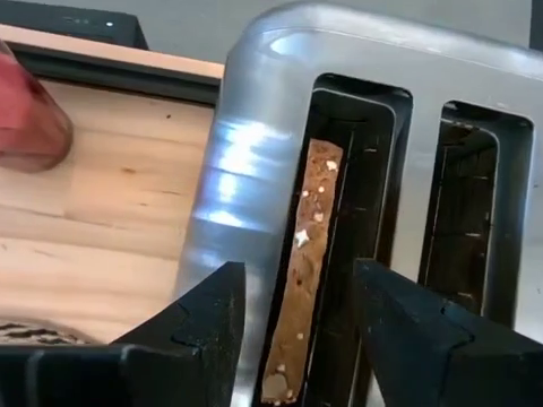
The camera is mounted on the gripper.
> distance from camera to the spot at (122,65)?
A. 29.8 cm B. 16.9 cm C. 9.6 cm D. 52.5 cm
A. 29.8 cm
> distance from camera to the spot at (449,312)?
A. 4.8 cm B. 7.1 cm C. 10.5 cm
B. 7.1 cm
> distance from camera to the spot at (195,138)?
A. 19.6 cm B. 31.6 cm
B. 31.6 cm
> distance from camera to the spot at (378,44)?
A. 14.4 cm B. 27.6 cm C. 101.5 cm D. 52.9 cm
A. 14.4 cm
> distance from camera to the spot at (186,306)?
A. 4.7 cm B. 17.3 cm C. 11.2 cm D. 7.2 cm
D. 7.2 cm
> distance from camera to the spot at (534,127)?
A. 8.8 cm B. 14.4 cm
B. 14.4 cm
